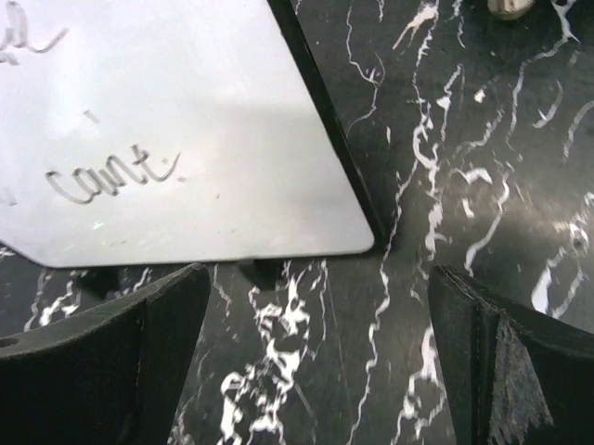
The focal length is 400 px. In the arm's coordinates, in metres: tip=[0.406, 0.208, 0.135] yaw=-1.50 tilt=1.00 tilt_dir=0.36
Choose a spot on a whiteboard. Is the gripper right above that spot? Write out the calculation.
Whiteboard: pixel (140, 150)
Where the gripper would land: (395, 263)
Offset right in the picture ≈ -0.096 m
Offset up in the picture ≈ 0.056 m
Picture right, in the arm's axes = (cos(yaw), sin(yaw)) = (cos(-1.50), sin(-1.50)) = (0.071, -0.997)
Picture up, in the arm's axes = (-sin(yaw), cos(yaw)) = (0.997, 0.071)
Move = offset right · picture right + offset up · picture up = -0.096 · (0.071, -0.997) + 0.056 · (0.997, 0.071) = (0.049, 0.100) m
New position = tip + move = (0.406, 0.208) + (0.049, 0.100) = (0.455, 0.308) m
Distance to move = √(0.049² + 0.100²) = 0.111 m
Lined up (within 0.02 m)? 0.111 ≥ 0.02, so no
